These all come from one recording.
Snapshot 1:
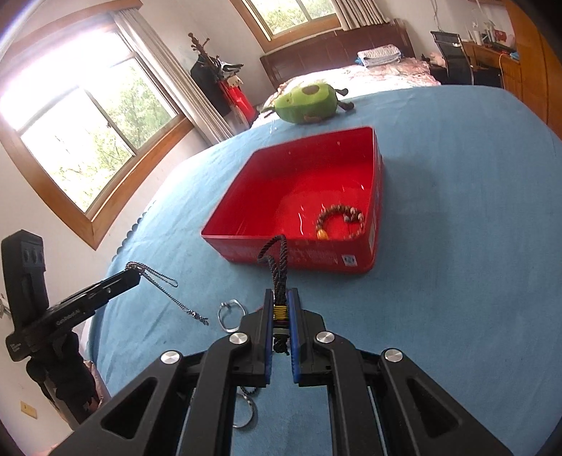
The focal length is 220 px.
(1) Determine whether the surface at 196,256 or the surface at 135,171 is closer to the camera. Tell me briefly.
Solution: The surface at 196,256, I think.
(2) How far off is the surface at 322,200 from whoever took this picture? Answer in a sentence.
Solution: It's 35.8 centimetres away.
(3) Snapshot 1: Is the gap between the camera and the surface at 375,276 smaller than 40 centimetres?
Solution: yes
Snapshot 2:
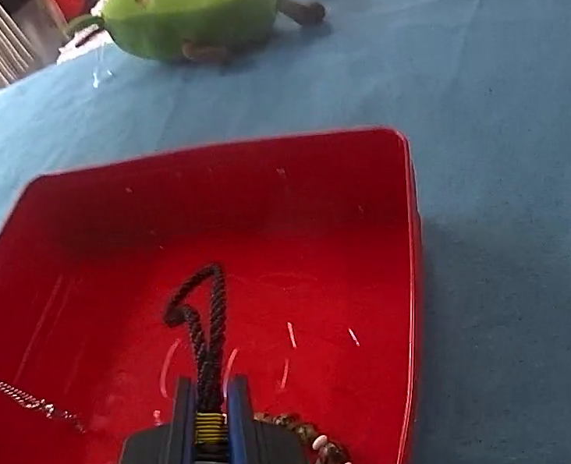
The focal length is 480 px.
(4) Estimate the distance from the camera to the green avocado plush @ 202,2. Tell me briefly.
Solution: Depth: 40.7 centimetres.
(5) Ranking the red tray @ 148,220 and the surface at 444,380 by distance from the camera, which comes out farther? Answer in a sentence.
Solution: That's the red tray @ 148,220.
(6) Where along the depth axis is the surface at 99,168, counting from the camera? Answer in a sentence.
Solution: The surface at 99,168 sits about 28.3 centimetres away.
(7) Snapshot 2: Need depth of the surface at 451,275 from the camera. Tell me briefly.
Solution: Somewhere near 24.4 centimetres.
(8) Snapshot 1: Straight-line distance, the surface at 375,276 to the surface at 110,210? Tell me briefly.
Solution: Roughly 166.4 centimetres.
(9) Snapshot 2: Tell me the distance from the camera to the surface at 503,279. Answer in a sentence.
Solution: That's 23.3 centimetres.
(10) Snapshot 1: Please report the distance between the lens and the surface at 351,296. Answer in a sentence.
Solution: It's roughly 23.5 centimetres from the lens.
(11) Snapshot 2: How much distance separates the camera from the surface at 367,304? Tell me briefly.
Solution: Roughly 24.8 centimetres.
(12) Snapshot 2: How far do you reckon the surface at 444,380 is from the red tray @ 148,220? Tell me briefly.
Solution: Around 21.0 centimetres.
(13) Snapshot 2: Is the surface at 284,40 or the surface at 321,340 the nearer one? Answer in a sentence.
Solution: The closer one is the surface at 321,340.
